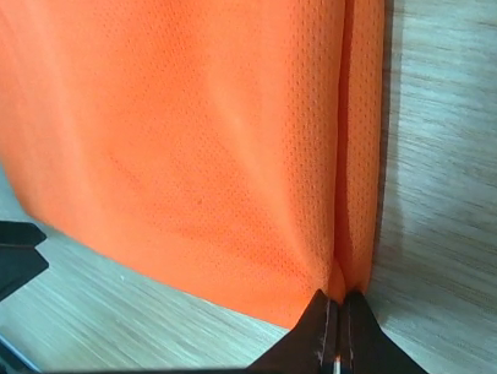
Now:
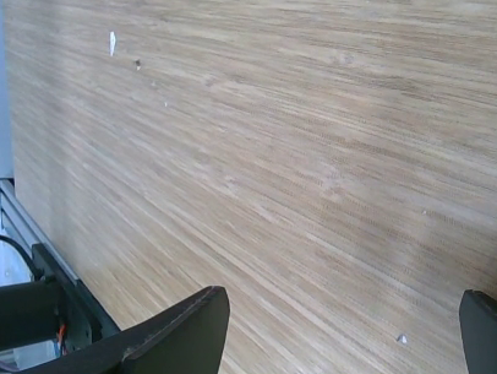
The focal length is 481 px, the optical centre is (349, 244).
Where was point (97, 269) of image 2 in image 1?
out of view
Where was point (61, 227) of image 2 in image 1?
[11, 327]
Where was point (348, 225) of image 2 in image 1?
out of view
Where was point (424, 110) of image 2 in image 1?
out of view
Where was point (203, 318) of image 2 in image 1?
on the gripper
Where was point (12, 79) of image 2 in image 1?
out of view
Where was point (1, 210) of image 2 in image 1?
out of view
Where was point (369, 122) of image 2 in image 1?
out of view
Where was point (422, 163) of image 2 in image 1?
out of view
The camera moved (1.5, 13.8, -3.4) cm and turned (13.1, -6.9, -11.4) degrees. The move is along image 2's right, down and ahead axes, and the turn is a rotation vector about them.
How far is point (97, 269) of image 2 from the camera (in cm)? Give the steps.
Same point in image 1: out of view, so can't triangulate
Estimated depth ≈ 42.0 cm
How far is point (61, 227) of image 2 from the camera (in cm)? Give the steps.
Same point in image 1: (11, 327)
Lens distortion: too large to triangulate
Estimated depth ≈ 48.5 cm
